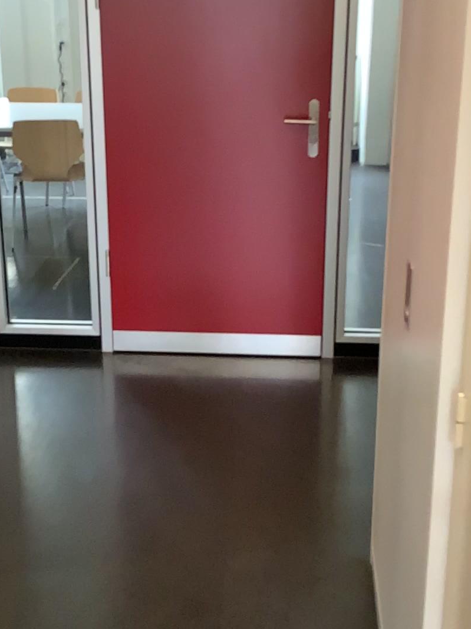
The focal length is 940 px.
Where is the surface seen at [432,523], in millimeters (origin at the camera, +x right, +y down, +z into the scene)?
(325, 343, 1595)

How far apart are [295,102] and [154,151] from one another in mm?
620

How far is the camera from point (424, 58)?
193 centimetres

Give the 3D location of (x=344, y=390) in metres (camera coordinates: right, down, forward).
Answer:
(0.45, 0.31, 3.92)

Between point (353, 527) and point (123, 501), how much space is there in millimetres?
727

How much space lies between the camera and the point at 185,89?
3794mm

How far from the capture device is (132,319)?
4172mm

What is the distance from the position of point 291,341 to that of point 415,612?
239 cm

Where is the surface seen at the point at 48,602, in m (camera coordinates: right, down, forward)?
(-0.50, 0.77, 2.53)

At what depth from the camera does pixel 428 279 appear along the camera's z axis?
1788mm

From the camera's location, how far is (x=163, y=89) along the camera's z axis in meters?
3.80

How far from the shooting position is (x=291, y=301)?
4.12 meters

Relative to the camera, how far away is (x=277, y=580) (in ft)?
8.67

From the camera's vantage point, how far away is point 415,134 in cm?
205

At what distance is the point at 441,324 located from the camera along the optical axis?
146 centimetres
